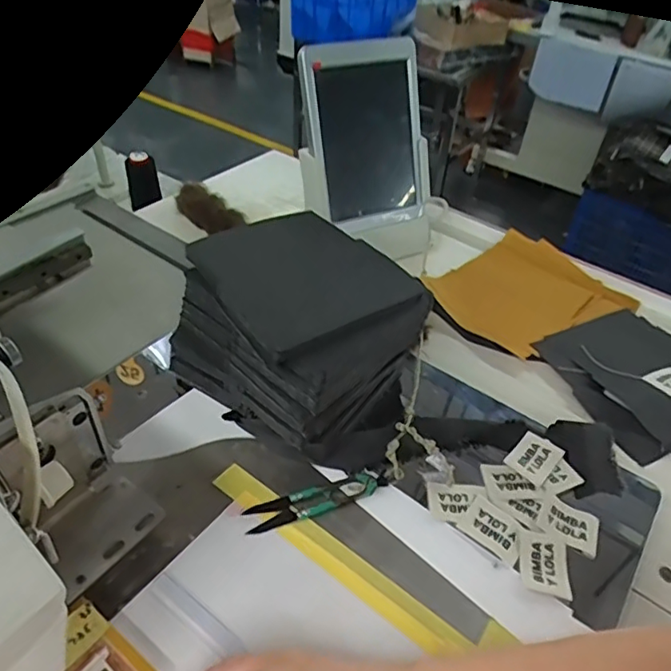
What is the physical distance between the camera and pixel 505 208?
2635 mm

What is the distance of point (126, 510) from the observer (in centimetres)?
39.1

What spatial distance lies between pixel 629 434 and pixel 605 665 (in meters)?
0.265

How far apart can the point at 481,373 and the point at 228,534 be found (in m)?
0.294

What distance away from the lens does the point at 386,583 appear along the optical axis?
15.65 inches

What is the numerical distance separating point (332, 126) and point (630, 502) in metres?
0.464

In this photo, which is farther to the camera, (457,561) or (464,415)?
(464,415)

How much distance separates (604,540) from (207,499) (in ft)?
1.016

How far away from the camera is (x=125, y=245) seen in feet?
2.215

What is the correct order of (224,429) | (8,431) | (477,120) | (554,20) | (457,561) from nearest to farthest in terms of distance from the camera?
(8,431) → (457,561) → (224,429) → (554,20) → (477,120)

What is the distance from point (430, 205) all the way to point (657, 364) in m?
0.340

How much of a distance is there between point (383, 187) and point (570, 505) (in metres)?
0.403

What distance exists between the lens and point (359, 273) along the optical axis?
46.9 cm

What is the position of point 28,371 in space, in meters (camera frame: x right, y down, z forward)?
(-0.277, 0.032, 0.510)

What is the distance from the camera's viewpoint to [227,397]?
494 mm

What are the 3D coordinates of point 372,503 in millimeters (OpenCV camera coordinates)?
(29, 131, 442)

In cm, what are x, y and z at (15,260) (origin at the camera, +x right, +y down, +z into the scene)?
(-30.8, -7.3, 54.4)

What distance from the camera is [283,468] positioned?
46.2 cm

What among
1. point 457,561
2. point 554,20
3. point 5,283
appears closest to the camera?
point 457,561

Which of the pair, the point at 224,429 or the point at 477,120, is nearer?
the point at 224,429

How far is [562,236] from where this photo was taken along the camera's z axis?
2648mm

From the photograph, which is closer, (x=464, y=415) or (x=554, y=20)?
(x=464, y=415)

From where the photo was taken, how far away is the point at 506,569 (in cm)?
41.3
